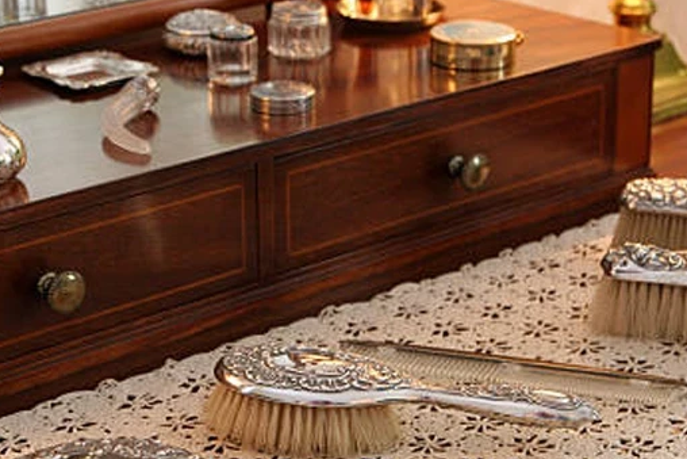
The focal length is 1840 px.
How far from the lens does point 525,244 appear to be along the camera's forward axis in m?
1.49

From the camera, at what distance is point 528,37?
1.56 m

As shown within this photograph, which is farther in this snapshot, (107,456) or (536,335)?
(536,335)

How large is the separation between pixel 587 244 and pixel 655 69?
377 mm

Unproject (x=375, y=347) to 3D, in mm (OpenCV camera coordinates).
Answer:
(22, 80, 1247)

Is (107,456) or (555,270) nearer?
(107,456)

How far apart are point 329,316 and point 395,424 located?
0.20 metres

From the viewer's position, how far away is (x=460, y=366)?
4.00ft

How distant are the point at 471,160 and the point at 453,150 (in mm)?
16

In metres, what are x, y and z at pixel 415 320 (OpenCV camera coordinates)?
(0.05, 0.07, 1.32)

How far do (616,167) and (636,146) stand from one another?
28 millimetres

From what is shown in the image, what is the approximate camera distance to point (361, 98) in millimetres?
1394

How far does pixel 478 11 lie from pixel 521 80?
188 mm

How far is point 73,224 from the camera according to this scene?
3.95 feet

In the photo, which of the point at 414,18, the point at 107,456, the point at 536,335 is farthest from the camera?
the point at 414,18

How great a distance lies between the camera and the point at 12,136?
3.96 ft

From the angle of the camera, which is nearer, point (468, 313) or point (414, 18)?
point (468, 313)

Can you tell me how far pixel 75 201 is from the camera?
1195 mm

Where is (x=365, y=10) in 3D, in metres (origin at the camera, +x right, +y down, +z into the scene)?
(0.02, -0.19, 1.58)

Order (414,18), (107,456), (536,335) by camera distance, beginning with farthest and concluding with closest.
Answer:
(414,18) → (536,335) → (107,456)

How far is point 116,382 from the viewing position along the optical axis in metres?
1.23

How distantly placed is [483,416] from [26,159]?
13.8 inches

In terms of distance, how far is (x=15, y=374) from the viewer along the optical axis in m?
1.19
